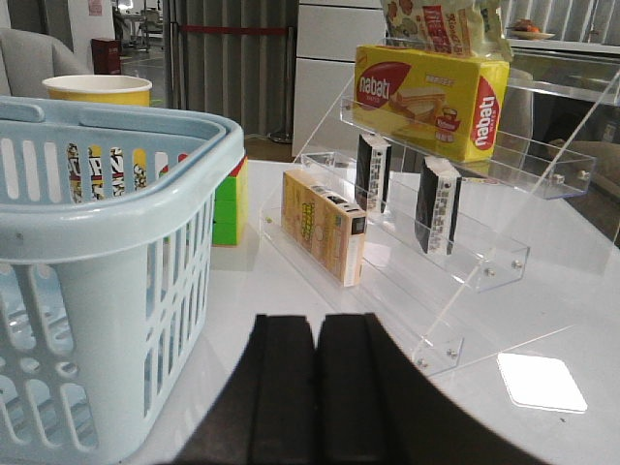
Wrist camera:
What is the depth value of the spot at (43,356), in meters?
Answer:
~0.244 meters.
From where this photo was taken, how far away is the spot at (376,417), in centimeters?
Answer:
~8.2 centimeters.
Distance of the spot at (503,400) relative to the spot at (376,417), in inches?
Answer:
~13.3 inches.
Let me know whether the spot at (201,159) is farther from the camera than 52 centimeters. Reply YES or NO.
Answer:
NO.
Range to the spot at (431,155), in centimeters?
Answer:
~48.5 centimeters.
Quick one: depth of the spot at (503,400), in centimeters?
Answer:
~37.2 centimeters.
